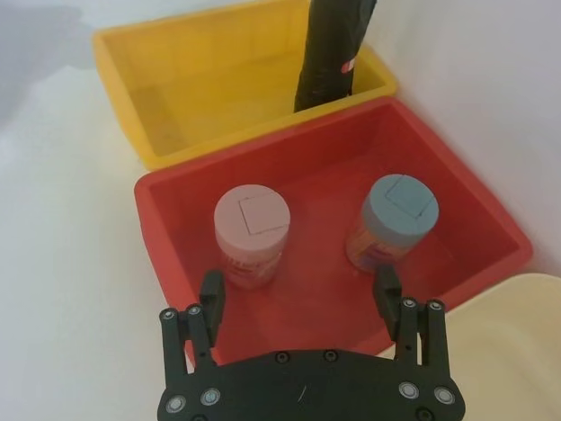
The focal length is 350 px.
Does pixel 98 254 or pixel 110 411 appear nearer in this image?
pixel 110 411

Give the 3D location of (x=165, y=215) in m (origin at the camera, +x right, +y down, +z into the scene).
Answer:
(-0.090, 0.004, 0.280)

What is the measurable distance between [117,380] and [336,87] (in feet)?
0.95

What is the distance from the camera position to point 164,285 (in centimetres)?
21.5

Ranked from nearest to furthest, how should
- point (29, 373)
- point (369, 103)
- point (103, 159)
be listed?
1. point (29, 373)
2. point (369, 103)
3. point (103, 159)

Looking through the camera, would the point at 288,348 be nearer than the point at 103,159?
Yes

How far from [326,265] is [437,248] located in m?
0.10

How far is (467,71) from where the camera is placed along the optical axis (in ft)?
0.88

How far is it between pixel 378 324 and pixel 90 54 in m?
0.42

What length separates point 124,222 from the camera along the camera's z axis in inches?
12.08

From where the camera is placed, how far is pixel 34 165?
329 mm

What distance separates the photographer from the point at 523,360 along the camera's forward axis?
26.5 centimetres

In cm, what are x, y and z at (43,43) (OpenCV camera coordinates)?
(-27.2, -19.2, 40.4)

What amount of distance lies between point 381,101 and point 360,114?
0.03 meters

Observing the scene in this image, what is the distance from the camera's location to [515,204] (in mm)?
267

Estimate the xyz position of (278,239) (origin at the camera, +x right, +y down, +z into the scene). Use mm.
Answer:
(-1, 18, 220)

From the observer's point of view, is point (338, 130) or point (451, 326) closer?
point (451, 326)

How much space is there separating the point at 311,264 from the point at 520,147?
17.9cm

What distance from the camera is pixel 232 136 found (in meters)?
0.28

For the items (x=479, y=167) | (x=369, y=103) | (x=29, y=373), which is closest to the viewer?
(x=29, y=373)

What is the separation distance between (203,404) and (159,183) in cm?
18.0

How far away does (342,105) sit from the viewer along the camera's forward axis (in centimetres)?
30.5

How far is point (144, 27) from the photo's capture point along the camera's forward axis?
1.092ft
